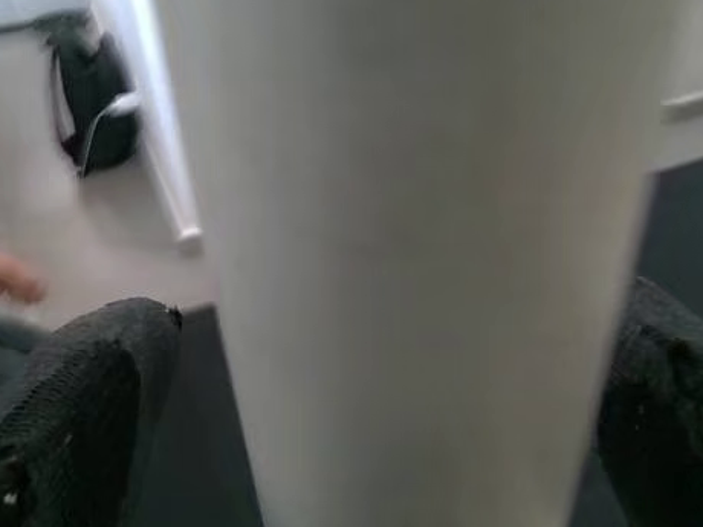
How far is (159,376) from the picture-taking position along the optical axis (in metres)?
0.087

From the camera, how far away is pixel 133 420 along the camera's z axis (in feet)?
0.256

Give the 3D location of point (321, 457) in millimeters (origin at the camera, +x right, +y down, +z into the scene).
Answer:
(-3, 20, 64)

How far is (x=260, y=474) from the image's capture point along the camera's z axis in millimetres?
69

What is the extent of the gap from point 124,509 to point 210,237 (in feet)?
0.132

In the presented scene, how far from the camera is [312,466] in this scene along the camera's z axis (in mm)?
65

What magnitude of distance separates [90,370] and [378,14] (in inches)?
2.14

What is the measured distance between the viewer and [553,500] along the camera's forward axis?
74 millimetres

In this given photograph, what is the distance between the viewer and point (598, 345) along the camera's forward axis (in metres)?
0.061

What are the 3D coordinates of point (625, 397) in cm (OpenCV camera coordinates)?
(3.2, 1.6, 7.5)

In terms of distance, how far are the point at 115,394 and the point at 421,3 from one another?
0.059 meters

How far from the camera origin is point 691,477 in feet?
0.227

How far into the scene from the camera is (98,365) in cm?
7.3

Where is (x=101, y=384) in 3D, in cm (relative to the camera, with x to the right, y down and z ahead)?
(-3.0, 1.4, 7.2)

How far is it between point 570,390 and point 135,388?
5.2 centimetres

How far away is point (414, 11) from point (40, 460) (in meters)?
0.055

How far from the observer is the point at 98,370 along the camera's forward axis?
0.072m
